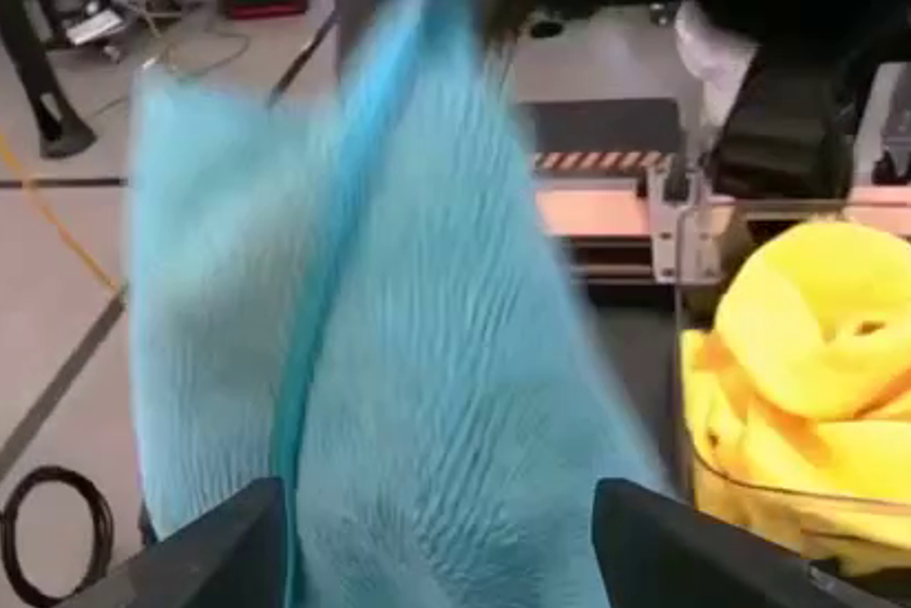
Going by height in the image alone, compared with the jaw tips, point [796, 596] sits lower.
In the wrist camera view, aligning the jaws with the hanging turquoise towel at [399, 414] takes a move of 0.01 metres to the left and 0.01 metres up.
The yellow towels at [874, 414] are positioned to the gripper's right.
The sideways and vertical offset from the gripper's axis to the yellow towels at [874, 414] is 0.24 metres to the right and 0.07 metres down.
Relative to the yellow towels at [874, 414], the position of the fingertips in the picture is lower.
